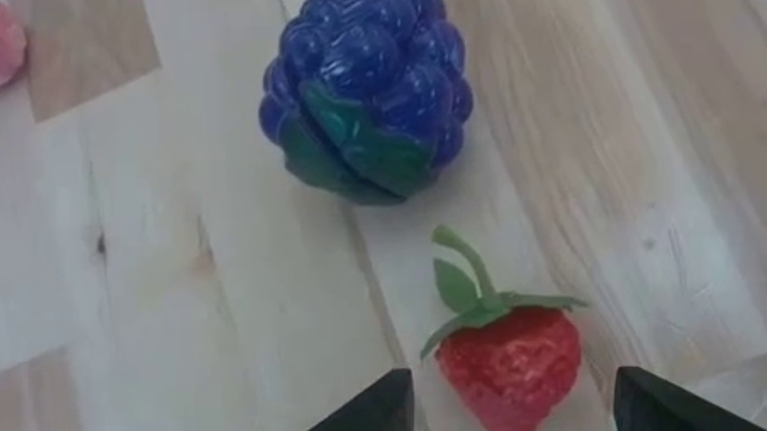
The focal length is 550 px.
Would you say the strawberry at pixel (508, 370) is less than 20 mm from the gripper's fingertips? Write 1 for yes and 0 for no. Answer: 1
